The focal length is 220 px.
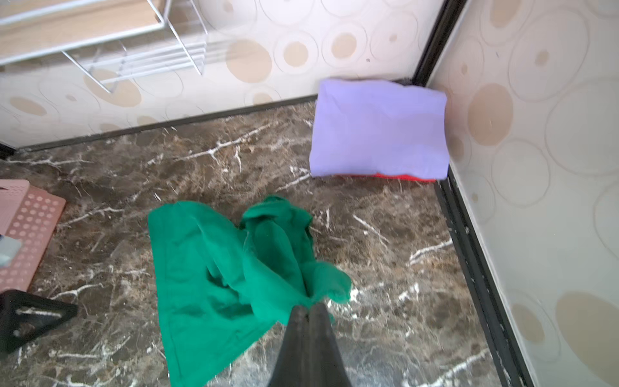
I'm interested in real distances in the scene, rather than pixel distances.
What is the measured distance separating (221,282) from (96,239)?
0.327 meters

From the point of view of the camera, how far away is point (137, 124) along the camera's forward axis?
2.044 ft

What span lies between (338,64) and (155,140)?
0.513 m

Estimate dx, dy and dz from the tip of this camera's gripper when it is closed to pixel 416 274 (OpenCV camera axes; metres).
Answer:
(0.203, 0.094, 0.313)

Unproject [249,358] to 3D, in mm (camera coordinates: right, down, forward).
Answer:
(-106, 279, 390)

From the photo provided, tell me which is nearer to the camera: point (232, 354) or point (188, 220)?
point (232, 354)

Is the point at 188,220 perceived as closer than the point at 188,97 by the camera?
Yes

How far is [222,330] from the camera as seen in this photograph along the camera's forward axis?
0.407 meters

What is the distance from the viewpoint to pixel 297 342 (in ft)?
0.235

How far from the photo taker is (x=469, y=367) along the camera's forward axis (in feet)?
1.163

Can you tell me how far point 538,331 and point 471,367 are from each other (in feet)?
0.422

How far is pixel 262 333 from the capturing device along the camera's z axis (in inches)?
15.68

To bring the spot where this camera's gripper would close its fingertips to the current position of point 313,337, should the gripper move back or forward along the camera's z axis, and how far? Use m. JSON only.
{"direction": "back", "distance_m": 0.022}

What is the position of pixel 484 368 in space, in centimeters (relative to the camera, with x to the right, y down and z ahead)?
(28.6, 26.7, 35.2)

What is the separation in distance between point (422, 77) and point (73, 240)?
0.932 m

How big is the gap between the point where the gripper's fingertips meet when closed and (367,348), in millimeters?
363

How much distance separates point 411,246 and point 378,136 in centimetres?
21.4

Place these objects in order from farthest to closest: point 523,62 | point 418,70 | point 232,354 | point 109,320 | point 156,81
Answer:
1. point 418,70
2. point 156,81
3. point 109,320
4. point 232,354
5. point 523,62

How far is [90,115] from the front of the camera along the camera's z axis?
58.0cm

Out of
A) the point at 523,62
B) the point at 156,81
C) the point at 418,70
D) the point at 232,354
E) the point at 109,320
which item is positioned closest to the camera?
the point at 523,62

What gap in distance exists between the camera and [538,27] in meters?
0.300

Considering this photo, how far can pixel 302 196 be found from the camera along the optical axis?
48.5 cm

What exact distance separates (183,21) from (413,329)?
68.1cm

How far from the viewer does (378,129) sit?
1.463ft

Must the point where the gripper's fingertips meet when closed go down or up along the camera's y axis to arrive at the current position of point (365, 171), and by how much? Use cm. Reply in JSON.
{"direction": "up", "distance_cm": 9.0}

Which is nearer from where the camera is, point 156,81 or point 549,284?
point 549,284

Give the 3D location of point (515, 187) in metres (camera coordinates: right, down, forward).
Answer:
(0.353, -0.008, 0.370)
